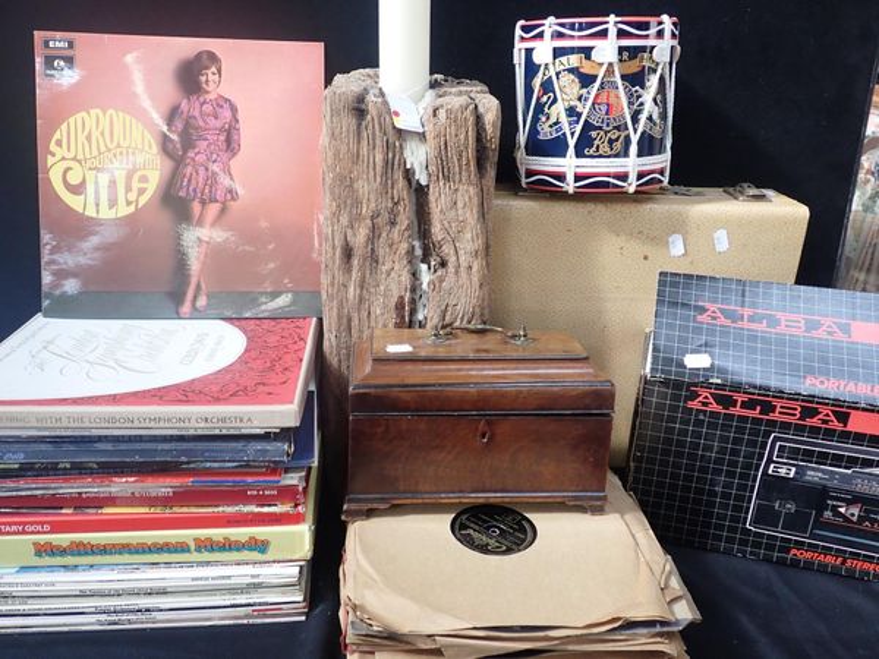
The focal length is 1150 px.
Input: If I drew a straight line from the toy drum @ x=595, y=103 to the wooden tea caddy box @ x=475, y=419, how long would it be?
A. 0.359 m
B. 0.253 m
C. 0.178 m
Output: A
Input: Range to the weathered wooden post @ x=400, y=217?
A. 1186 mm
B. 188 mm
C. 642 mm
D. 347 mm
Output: A
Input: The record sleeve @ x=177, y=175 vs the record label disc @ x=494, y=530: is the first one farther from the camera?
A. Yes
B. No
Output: A
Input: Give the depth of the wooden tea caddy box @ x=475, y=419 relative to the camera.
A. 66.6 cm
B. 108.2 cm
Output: B
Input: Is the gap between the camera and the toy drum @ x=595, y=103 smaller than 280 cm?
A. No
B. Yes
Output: B
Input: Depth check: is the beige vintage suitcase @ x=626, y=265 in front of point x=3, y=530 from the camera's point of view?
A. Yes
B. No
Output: B
